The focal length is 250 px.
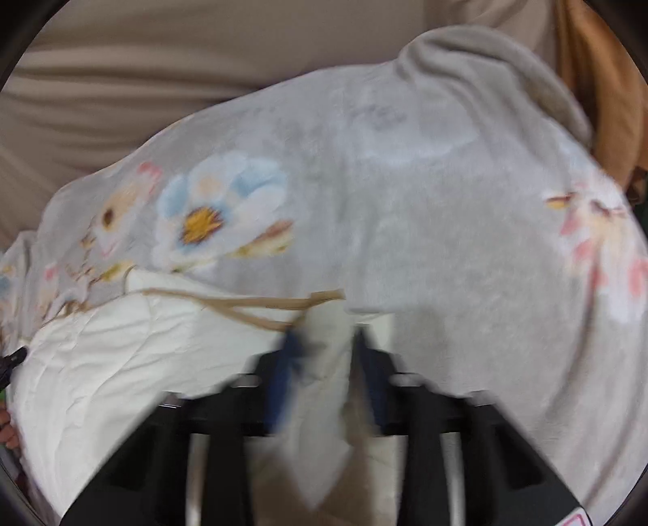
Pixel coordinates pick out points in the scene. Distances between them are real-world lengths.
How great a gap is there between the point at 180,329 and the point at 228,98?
0.417 m

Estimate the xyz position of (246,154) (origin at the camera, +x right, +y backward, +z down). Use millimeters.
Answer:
(-92, -259, -137)

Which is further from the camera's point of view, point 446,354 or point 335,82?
point 335,82

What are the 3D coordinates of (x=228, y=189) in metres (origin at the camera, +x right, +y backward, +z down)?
(-0.103, -0.243, -0.088)

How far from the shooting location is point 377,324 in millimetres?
142

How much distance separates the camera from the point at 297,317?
15.5 cm

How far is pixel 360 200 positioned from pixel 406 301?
0.306ft

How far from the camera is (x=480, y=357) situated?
120mm

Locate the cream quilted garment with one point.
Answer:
(121, 355)

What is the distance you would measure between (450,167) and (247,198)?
0.202 meters

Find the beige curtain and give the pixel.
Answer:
(162, 72)

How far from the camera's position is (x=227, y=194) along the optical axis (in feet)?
0.790

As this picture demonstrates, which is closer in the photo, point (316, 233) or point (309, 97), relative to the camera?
point (316, 233)

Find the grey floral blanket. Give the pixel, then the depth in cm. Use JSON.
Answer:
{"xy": [446, 226], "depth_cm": 17.5}

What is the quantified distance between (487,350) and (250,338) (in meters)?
0.150

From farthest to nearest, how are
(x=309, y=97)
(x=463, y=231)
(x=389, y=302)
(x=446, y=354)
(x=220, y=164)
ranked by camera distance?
(x=309, y=97) > (x=220, y=164) > (x=463, y=231) > (x=389, y=302) > (x=446, y=354)

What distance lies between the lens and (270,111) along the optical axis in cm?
29.9

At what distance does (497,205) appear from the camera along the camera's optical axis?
0.178 metres

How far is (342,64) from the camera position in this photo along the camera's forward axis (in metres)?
0.327

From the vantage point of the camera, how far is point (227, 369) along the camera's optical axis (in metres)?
0.150
